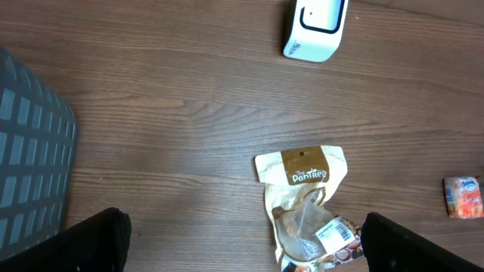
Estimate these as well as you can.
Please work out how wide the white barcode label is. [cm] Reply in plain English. Width-wise, the white barcode label comes in at 4.7 centimetres.
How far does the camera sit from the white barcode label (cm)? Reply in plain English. From the viewpoint of this photo, the white barcode label is 36.8 centimetres away.
